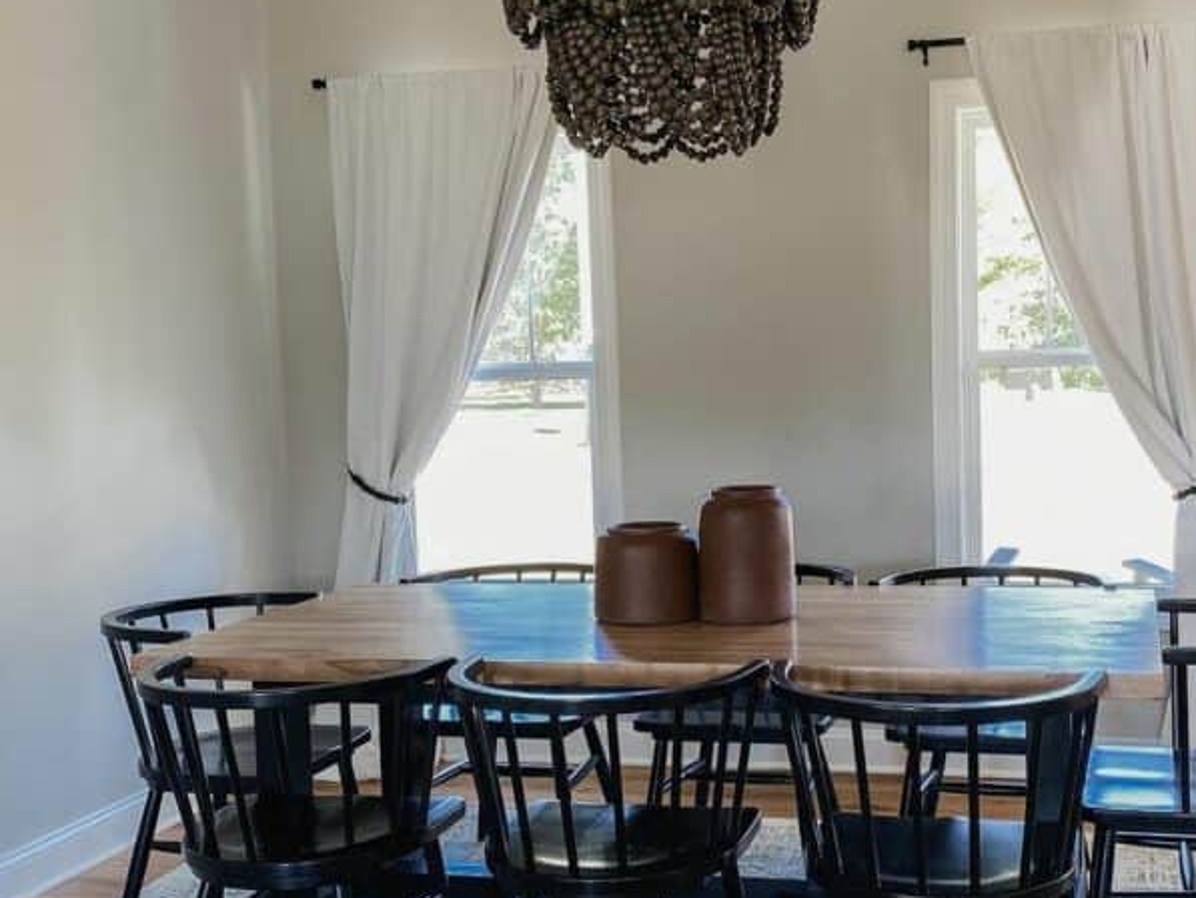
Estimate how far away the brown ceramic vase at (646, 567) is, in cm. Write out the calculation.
Opposite edges: (648, 520), (648, 627)
True size ~ 21.3 cm
Apparent size = 627 - 520 = 107 px
Focal length ~ 1520 px
Depth = focal length * true size / apparent size = 1520 * 21.3 / 107 = 302.6 cm
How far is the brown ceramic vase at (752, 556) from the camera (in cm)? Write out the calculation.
Opposite edges: (746, 484), (746, 626)
True size ~ 28.2 cm
Apparent size = 626 - 484 = 142 px
Depth = focal length * true size / apparent size = 1520 * 28.2 / 142 = 301.9 cm
